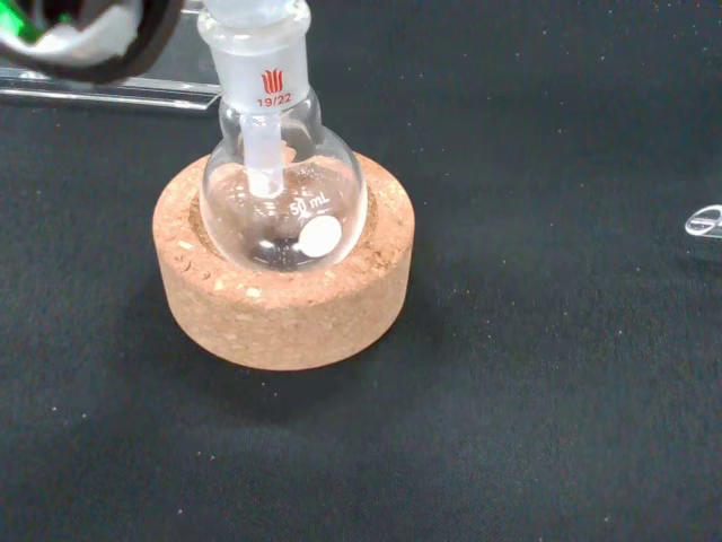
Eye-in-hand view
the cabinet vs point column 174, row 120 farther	Not found
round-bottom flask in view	Yes
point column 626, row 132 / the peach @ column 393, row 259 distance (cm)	No peach in view
